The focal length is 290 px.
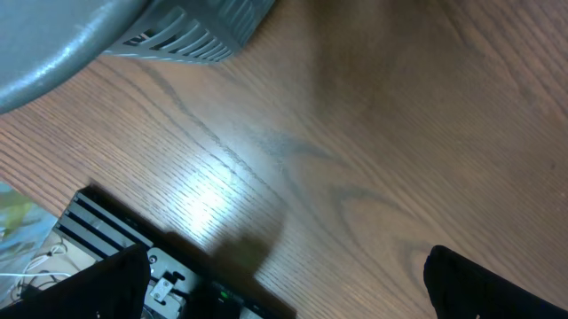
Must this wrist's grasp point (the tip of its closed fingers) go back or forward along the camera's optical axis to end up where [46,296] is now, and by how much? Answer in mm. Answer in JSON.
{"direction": "back", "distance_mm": 34}

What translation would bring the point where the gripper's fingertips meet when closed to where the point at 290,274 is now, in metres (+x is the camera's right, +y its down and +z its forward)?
(0.007, 0.110, 0.267)

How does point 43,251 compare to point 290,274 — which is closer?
point 290,274

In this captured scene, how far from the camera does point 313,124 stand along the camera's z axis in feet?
1.077

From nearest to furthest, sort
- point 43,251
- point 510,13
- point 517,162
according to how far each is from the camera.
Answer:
point 510,13
point 517,162
point 43,251

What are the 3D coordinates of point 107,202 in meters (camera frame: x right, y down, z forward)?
(-0.215, 0.051, 0.344)

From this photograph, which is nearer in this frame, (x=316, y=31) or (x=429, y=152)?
(x=316, y=31)

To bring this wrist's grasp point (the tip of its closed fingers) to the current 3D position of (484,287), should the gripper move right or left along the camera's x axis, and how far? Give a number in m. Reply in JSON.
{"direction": "right", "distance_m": 0.048}

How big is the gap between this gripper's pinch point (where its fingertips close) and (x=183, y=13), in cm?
10.1

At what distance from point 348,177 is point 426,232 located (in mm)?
120

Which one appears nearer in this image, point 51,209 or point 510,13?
point 510,13

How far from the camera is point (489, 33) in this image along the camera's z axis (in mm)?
309

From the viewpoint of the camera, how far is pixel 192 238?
35.5cm

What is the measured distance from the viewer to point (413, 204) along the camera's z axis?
344mm

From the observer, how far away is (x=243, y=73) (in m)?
0.319

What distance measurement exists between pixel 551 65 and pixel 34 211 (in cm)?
143.2

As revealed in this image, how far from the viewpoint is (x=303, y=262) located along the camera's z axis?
0.359 metres

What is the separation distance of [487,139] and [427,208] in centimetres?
10.5

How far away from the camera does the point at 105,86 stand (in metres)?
0.324

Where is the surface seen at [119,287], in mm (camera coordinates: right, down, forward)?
(-47, 36, 80)

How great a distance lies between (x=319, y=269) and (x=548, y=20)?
378 mm

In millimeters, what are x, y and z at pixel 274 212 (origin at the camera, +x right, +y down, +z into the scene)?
(-14, 63, 347)

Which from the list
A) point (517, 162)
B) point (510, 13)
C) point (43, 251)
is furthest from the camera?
point (43, 251)

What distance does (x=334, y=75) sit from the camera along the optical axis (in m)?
0.319

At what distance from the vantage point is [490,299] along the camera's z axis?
65 mm

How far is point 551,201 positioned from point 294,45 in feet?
1.166

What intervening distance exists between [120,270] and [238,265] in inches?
11.75
